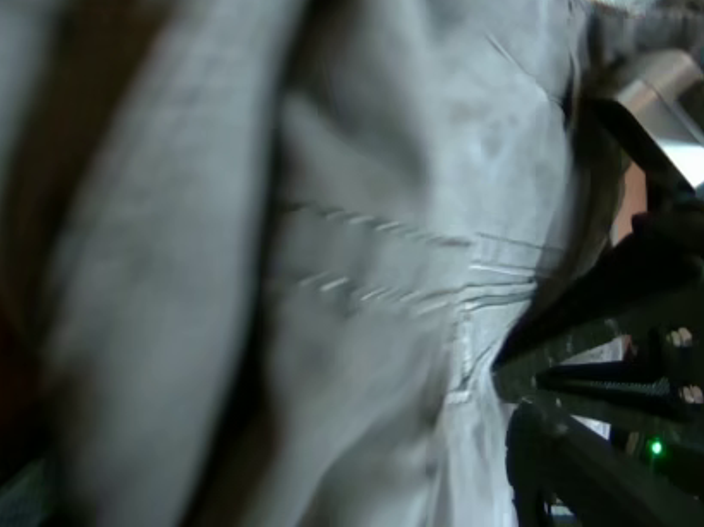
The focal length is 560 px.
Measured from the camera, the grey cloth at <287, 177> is 100 millimetres away.
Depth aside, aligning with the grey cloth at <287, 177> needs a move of 4 millimetres to the left and 35 millimetres up.
